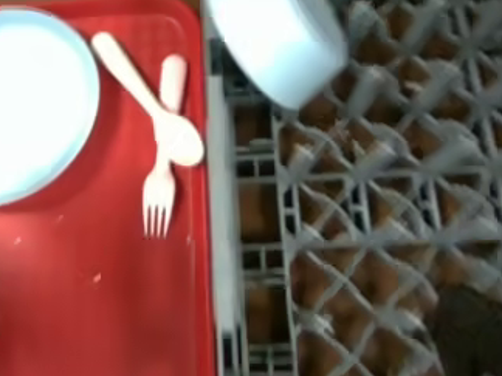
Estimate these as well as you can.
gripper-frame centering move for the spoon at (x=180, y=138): 0.01 meters to the left; 0.12 meters down
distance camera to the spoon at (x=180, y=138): 0.42 meters
